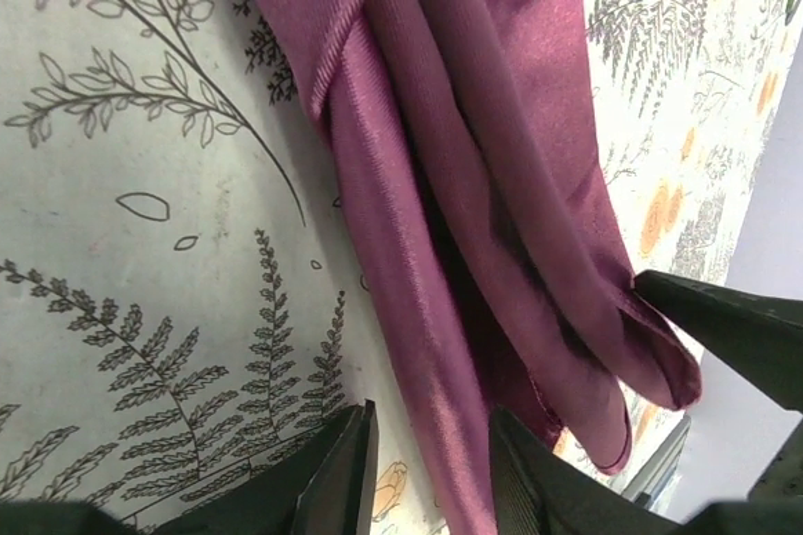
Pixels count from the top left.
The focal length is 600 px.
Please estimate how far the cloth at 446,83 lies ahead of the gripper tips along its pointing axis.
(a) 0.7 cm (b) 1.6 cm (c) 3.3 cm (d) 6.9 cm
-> c
